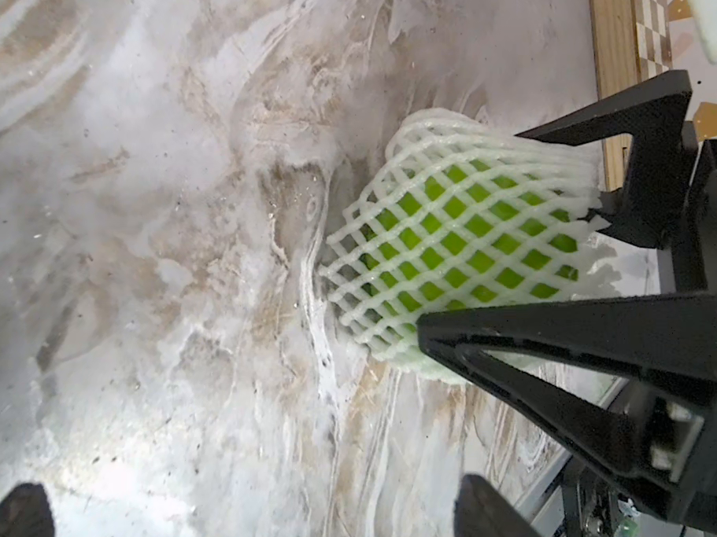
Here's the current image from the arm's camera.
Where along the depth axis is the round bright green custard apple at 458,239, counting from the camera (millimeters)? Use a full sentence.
The camera sees the round bright green custard apple at 458,239 at a depth of 185 mm.

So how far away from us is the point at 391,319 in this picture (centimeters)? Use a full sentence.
The point at 391,319 sits 19.7 cm from the camera.

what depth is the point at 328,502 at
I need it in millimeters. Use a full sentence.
The range from the camera to the point at 328,502 is 205 mm.

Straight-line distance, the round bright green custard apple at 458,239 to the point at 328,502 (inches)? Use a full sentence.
The distance of the round bright green custard apple at 458,239 from the point at 328,502 is about 4.0 in.

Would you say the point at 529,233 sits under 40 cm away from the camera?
Yes.

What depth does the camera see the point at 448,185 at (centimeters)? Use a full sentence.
The distance between the lens and the point at 448,185 is 18.6 cm.

